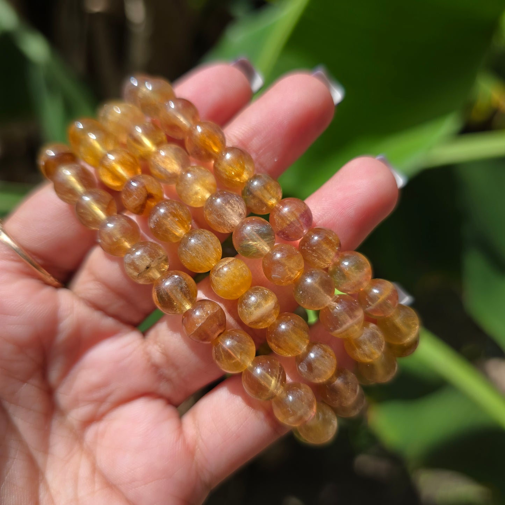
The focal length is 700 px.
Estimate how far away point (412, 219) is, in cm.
18.7
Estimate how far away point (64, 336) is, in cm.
13.6
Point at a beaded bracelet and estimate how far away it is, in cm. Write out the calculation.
Position in the image: (232, 275)
Endpoints: (75, 121), (381, 382)
Apparent span = √((381 − 75)² + (382 − 121)²) = 402 px
Physical span ≈ 7.6 cm
Depth = focal length × physical span / apparent span = 700 × 7.6 / 402 = 13.2 cm
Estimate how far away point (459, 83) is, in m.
0.160
